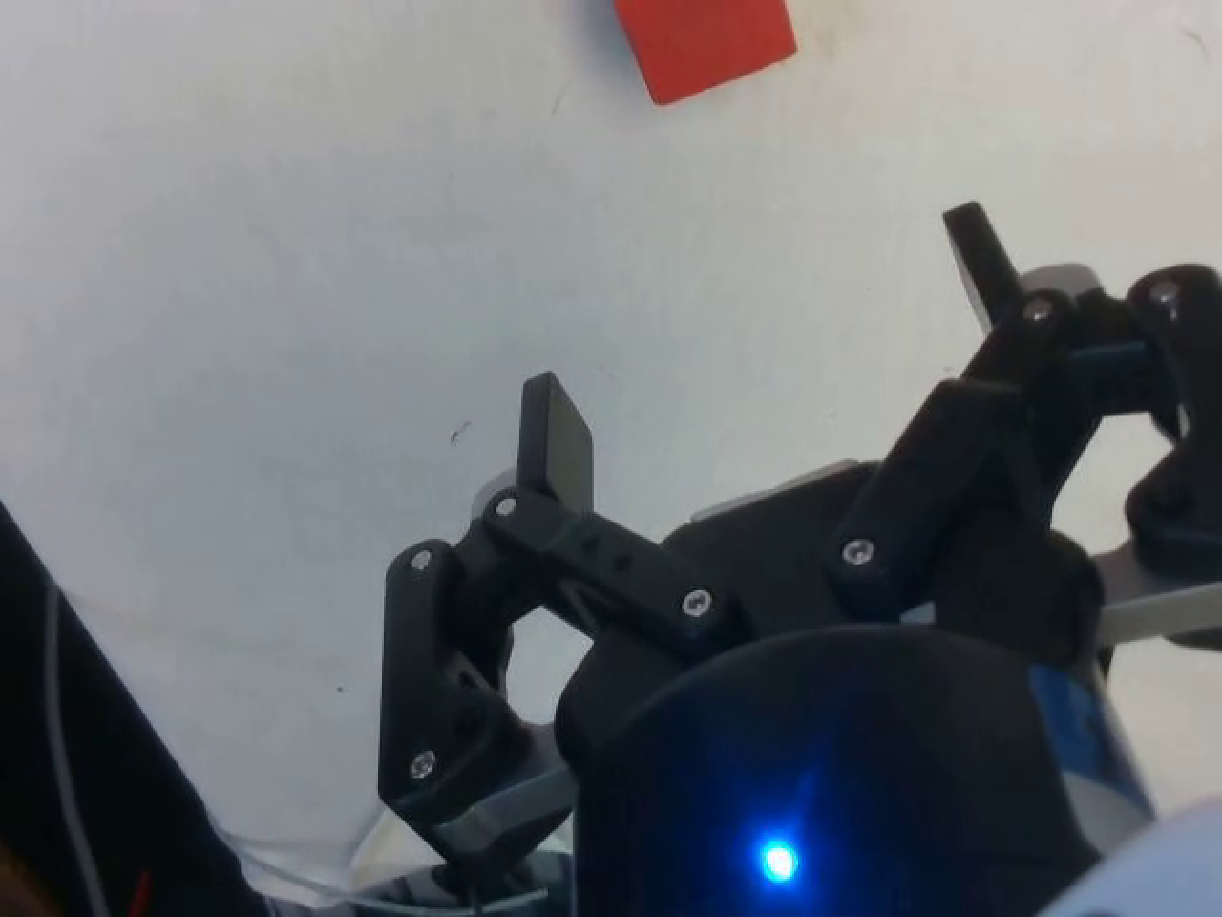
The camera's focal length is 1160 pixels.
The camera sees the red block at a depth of 36.9 centimetres.
